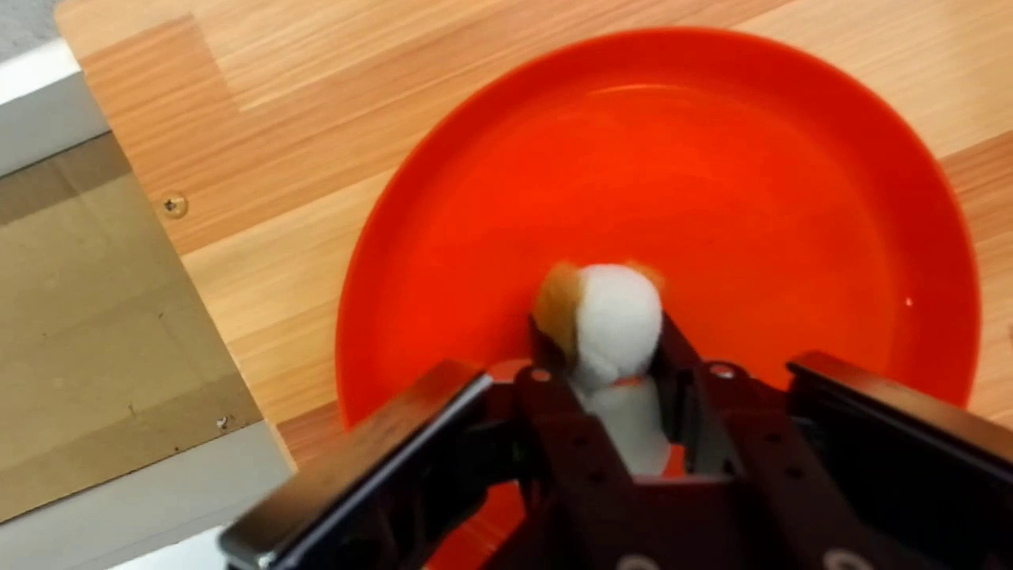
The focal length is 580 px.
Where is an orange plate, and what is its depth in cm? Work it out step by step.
Location: (712, 181)
Endpoints: (360, 233), (961, 211)
Size in the image = √((961 - 360)² + (233 - 211)²) = 601 px
Physical size ≈ 16.8 cm
Distance from the camera = focal length × physical size / size in the image = 580 × 16.8 / 601 = 16.2 cm
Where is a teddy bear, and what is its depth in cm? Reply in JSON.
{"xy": [620, 318], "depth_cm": 14.7}
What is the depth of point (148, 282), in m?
0.279
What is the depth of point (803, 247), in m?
0.176
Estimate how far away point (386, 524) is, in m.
0.098
